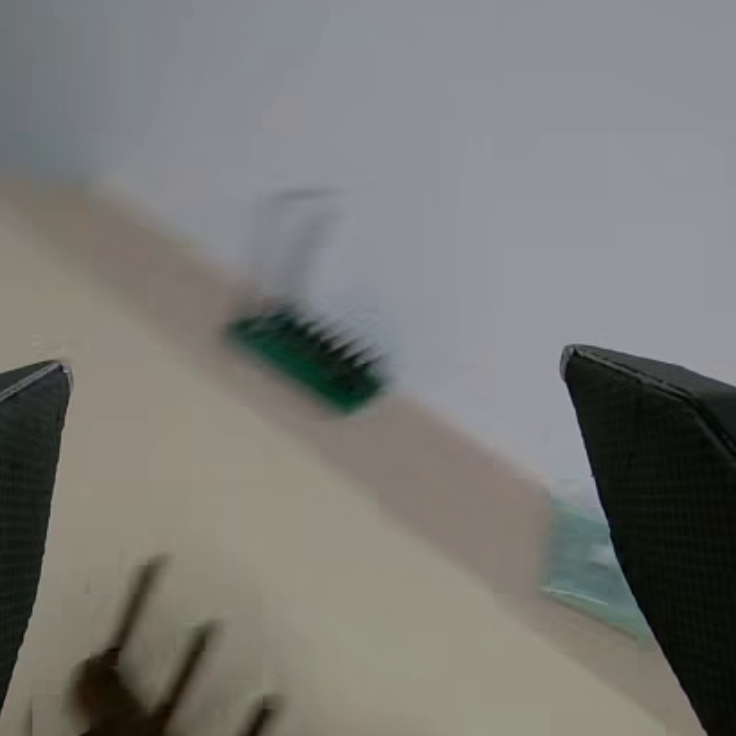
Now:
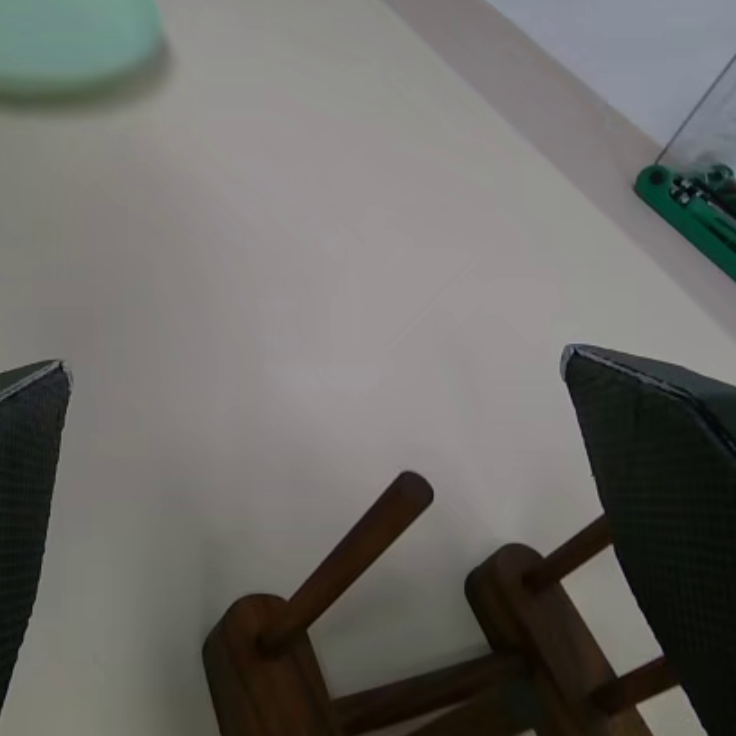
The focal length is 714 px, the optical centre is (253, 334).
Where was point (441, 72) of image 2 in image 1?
[61, 272]
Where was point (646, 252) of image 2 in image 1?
[230, 392]
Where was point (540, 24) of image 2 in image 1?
[147, 210]
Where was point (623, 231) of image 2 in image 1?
[212, 378]
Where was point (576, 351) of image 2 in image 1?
on the gripper
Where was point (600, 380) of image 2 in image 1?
on the gripper
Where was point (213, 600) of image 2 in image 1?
out of view
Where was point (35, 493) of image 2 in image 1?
on the gripper
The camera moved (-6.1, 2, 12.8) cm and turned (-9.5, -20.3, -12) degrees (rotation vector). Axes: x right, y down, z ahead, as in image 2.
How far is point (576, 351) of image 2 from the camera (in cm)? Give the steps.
In image 1: it moves with the camera, so can't triangulate
Estimated depth ≈ 9.9 cm
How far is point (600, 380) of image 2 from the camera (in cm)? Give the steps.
In image 1: it moves with the camera, so can't triangulate
Estimated depth ≈ 9.3 cm
